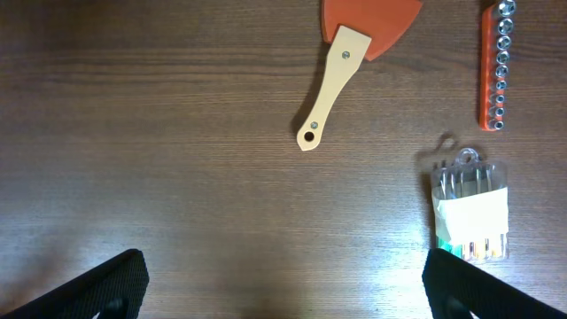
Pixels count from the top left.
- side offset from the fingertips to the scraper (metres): right 0.060
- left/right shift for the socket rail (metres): right 0.209
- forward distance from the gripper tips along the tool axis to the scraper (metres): 0.227
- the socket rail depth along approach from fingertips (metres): 0.222
